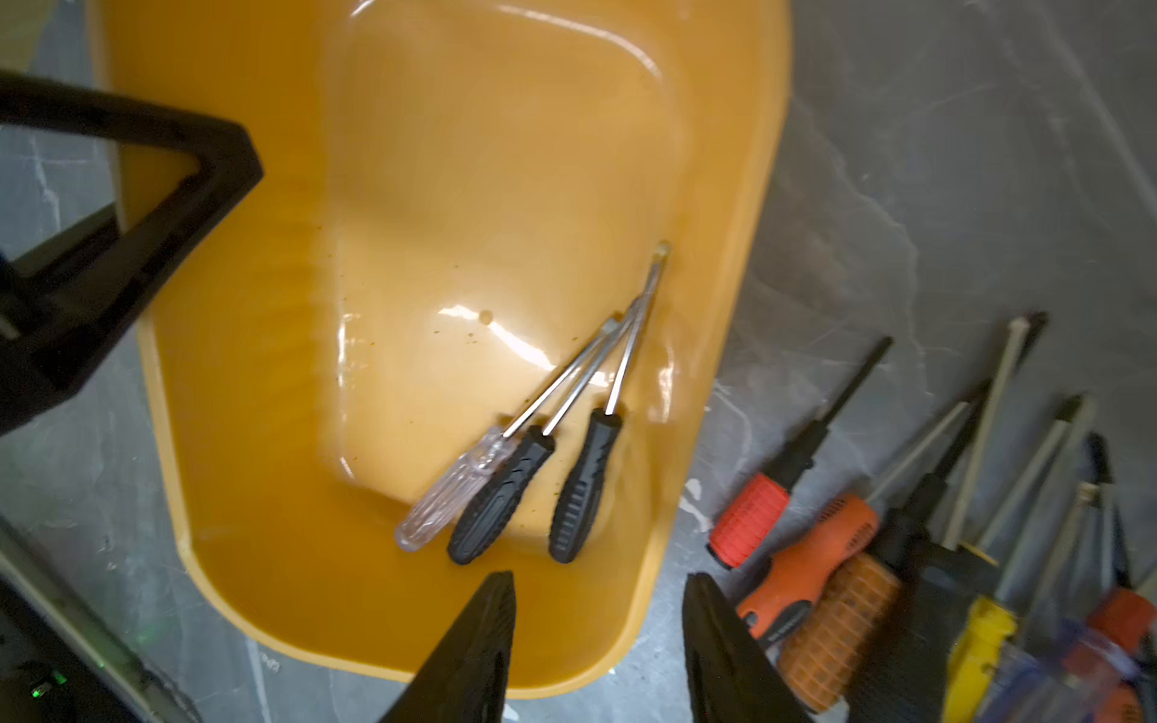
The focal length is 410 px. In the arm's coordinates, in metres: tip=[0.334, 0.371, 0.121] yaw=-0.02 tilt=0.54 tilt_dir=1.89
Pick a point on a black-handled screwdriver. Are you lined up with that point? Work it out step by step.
Black-handled screwdriver: at (488, 513)
Where the gripper would land: (621, 504)
Gap right in the picture ~ -0.061 m
Gap up in the picture ~ -0.009 m
Picture right, in the arm's axes = (cos(yaw), sin(yaw)) = (cos(-0.02), sin(-0.02)) = (1.000, -0.020)
Picture up, in the arm's axes = (-sin(yaw), cos(yaw)) = (0.020, 1.000)
Move = gap right * picture right + gap up * picture up = -0.061 * (1.000, -0.020) + (-0.009) * (0.020, 1.000) = (-0.061, -0.008) m
New position = tip + move = (0.334, 0.371) + (-0.061, -0.008) = (0.273, 0.363) m
Length of the move = sqrt((-0.061)**2 + (-0.008)**2) = 0.062 m
Lined up (within 0.02 m)? 0.062 >= 0.02, so no
